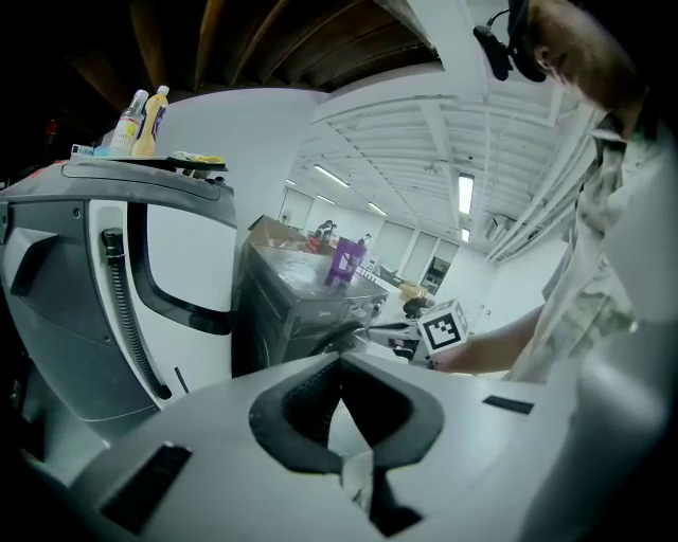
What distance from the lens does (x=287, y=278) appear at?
1.713 ft

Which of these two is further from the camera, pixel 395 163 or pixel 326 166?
pixel 326 166

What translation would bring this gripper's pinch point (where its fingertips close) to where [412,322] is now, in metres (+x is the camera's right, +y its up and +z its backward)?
(0.150, -0.051, -0.205)

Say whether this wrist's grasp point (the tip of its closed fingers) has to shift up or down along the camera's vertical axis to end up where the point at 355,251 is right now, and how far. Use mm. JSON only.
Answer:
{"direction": "up", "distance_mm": 167}

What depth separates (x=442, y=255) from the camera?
4913mm

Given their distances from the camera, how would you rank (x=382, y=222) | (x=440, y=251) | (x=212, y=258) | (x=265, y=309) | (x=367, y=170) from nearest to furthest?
1. (x=212, y=258)
2. (x=265, y=309)
3. (x=367, y=170)
4. (x=440, y=251)
5. (x=382, y=222)

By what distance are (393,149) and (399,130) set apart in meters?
0.516

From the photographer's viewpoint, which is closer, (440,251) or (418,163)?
(418,163)

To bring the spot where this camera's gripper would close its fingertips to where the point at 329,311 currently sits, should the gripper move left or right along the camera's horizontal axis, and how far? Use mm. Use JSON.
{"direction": "left", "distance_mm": 37}

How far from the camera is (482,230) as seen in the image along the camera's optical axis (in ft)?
10.324

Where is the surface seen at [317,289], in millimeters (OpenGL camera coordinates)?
(-72, -55, -534)

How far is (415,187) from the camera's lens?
3120 mm

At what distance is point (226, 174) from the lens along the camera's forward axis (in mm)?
1116

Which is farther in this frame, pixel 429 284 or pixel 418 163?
pixel 429 284

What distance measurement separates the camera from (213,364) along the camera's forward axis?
430 mm

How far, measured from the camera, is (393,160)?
248.0 cm

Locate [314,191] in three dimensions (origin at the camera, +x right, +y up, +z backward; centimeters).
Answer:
(-93.7, 314.3, -565.2)

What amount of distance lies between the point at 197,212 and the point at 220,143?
55.01 inches

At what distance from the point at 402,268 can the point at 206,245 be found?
18.902 ft

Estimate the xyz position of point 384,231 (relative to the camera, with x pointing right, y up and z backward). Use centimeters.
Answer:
(171.3, 159.3, -580.6)

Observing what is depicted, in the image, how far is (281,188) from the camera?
161.6 centimetres

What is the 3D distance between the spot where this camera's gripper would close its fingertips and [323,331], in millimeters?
460

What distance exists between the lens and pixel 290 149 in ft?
4.814

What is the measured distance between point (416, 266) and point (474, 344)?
5775mm

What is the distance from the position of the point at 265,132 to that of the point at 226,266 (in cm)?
160.5

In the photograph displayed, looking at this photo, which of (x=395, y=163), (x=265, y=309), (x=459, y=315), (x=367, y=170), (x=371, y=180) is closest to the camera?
(x=459, y=315)

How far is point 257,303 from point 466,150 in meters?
2.719
